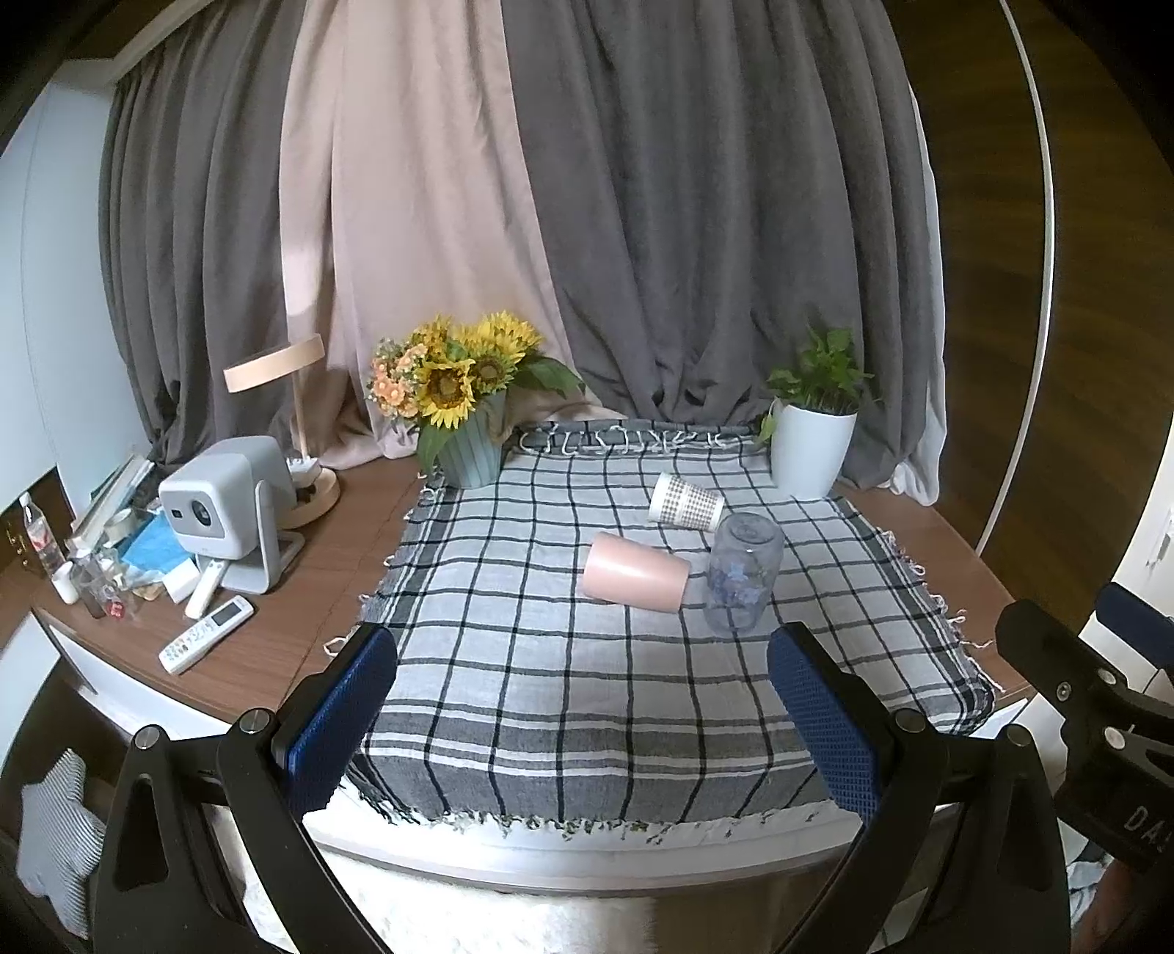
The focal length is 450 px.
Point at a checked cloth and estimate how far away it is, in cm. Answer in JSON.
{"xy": [536, 700], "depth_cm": 38.6}
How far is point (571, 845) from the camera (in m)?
0.43
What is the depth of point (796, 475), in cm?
66.2
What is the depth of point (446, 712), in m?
0.37
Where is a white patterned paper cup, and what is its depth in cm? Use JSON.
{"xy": [682, 505], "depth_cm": 58.7}
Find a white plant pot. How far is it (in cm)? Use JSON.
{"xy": [808, 445], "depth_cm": 62.1}
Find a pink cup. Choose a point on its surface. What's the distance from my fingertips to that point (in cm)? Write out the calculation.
Where the fingertips would meet: pixel (580, 616), depth: about 13.1 cm
Pink cup: pixel (633, 574), depth: about 46.1 cm
Ahead = object depth - fingertip depth = 46.1 - 13.1 = 33.0 cm
Right of the fingertips: about 5.5 cm
Down from the fingertips: about 4.4 cm
Distance = sqrt(ahead^2 + right^2 + down^2) = sqrt(33.0^2 + 5.5^2 + 4.4^2) = 33.7 cm
